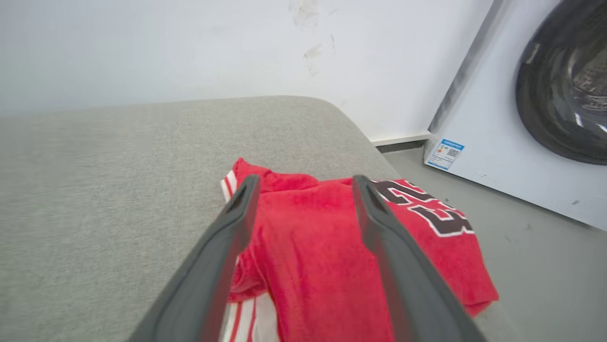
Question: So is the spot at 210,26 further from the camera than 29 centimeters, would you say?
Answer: yes

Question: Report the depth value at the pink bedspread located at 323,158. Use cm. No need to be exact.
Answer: not in frame

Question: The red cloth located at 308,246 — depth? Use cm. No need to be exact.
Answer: about 16 centimeters

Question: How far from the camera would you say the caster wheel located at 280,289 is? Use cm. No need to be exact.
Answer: not in frame

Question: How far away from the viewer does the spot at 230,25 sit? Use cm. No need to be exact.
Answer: about 47 centimeters

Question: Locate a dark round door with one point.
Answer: 559,80

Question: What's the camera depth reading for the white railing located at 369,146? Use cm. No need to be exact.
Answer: not in this picture

